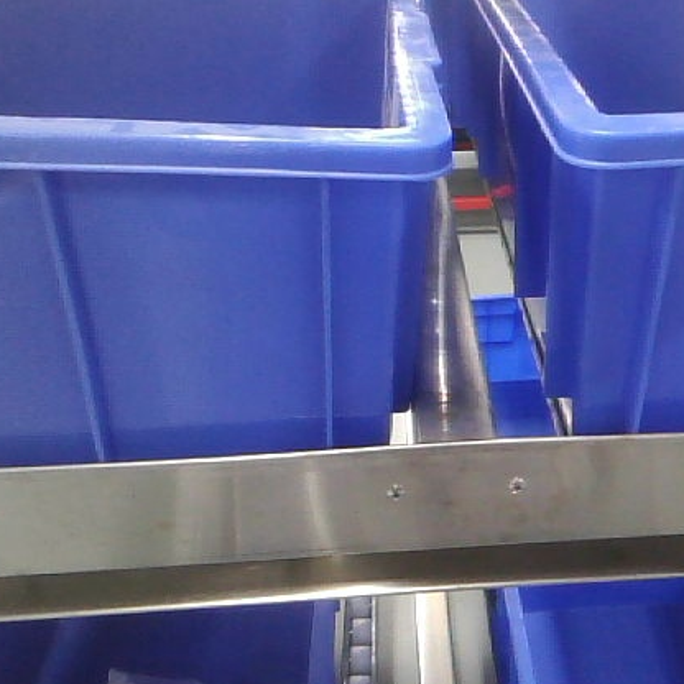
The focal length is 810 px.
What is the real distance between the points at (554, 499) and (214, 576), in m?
0.186
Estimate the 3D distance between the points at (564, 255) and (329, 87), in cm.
32.1
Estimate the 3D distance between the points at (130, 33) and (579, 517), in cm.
46.4
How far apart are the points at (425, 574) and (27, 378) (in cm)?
21.7
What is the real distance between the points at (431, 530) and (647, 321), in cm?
14.6
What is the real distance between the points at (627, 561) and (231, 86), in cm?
43.8
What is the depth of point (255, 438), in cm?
37.4
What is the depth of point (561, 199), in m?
0.352
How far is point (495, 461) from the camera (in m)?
0.377
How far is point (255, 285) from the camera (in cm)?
33.3
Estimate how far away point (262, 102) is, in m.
0.613
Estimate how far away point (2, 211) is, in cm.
30.4
